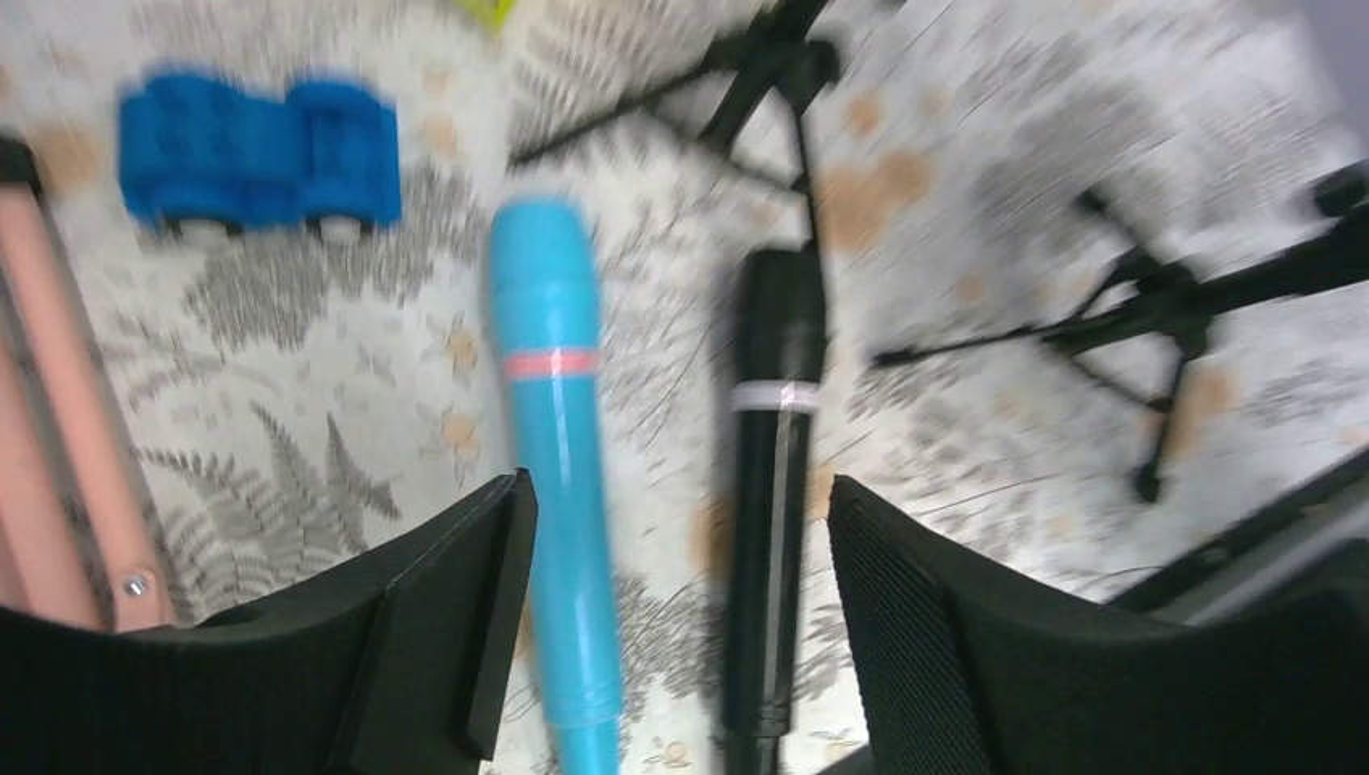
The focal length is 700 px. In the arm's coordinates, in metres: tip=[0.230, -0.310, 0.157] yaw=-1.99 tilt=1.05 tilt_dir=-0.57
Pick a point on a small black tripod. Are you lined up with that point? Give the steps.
Small black tripod: pixel (1176, 305)
Going straight down, the gripper lands at: (596, 491)
Offset right in the picture ≈ 0.224 m
Offset up in the picture ≈ 0.075 m
Picture right, in the arm's axes = (cos(yaw), sin(yaw)) = (cos(-1.99), sin(-1.99)) = (-0.407, -0.913)
Picture up, in the arm's axes = (-sin(yaw), cos(yaw)) = (0.913, -0.407)
Move = offset right × picture right + offset up × picture up = 0.224 × (-0.407, -0.913) + 0.075 × (0.913, -0.407) = (-0.023, -0.235) m
Goal = tip + move = (0.230, -0.310) + (-0.023, -0.235) = (0.207, -0.545) m
Length of the move = √((-0.023)² + (-0.235)²) = 0.236 m
Lined up (within 0.02 m)? 0.236 ≥ 0.02, so no
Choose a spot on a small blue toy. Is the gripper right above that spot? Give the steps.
Small blue toy: pixel (239, 162)
Going straight down, the gripper lands at: (596, 491)
Offset right in the picture ≈ -0.132 m
Offset up in the picture ≈ 0.115 m
Picture right, in the arm's axes = (cos(yaw), sin(yaw)) = (cos(-1.99), sin(-1.99)) = (-0.407, -0.913)
Picture up, in the arm's axes = (-sin(yaw), cos(yaw)) = (0.913, -0.407)
Move = offset right × picture right + offset up × picture up = -0.132 × (-0.407, -0.913) + 0.115 × (0.913, -0.407) = (0.159, 0.074) m
Goal = tip + move = (0.230, -0.310) + (0.159, 0.074) = (0.389, -0.236) m
Length of the move = √(0.159² + 0.074²) = 0.175 m
Lined up (within 0.02 m)? 0.175 ≥ 0.02, so no
